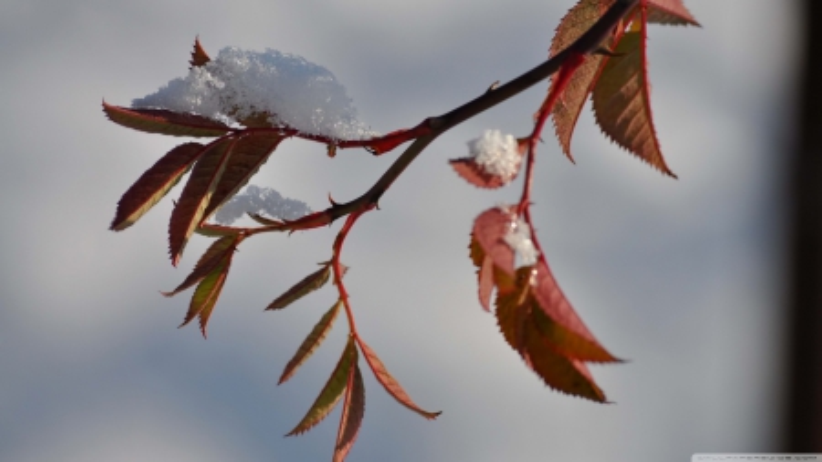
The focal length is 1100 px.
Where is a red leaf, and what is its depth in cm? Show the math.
Location: (629, 99)
Endpoints: (634, 21), (640, 157)
Size in pixels = √((640 − 634)² + (157 − 21)²) = 136 px
Actual size ≈ 3.0 cm
Depth = focal length × actual size / size in pixels = 1100 × 3.0 / 136 = 24.3 cm
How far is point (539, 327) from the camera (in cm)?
20.7
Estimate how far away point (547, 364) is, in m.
0.207
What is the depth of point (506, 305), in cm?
21.2
